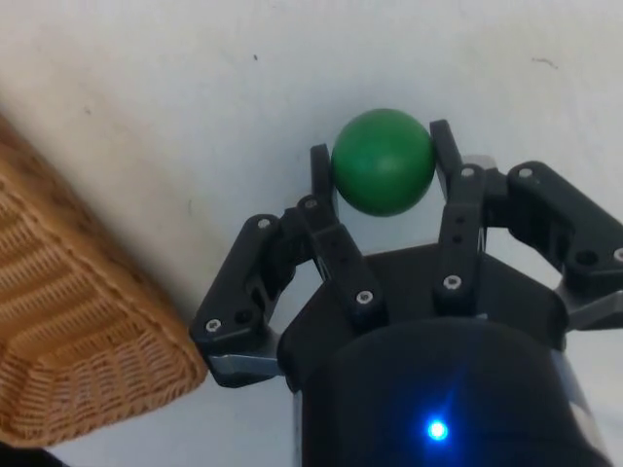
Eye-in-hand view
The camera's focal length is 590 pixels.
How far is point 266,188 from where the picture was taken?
14.9 in
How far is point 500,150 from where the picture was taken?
14.0 in
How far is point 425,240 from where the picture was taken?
15.9 in
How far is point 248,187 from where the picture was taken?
14.9 in
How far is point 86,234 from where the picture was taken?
14.2 in
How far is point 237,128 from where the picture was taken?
13.9 in
